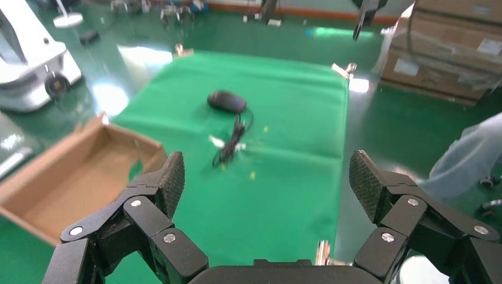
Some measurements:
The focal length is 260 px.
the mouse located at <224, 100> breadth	5 centimetres
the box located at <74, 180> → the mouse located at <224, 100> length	38 centimetres
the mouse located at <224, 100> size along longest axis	10 centimetres
